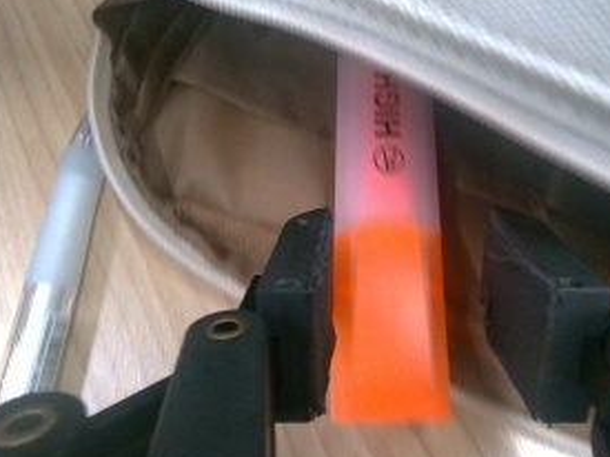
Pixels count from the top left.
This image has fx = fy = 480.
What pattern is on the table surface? Wood grain
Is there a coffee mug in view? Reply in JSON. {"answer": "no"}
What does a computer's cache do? It keeps frequently used data close at hand so it can be accessed faster.
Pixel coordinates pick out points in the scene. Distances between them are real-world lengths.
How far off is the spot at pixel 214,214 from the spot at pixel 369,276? 2 in
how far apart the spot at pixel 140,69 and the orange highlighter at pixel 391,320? 4 in
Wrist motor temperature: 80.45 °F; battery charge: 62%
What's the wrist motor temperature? 80.45 °F
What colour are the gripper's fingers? Black
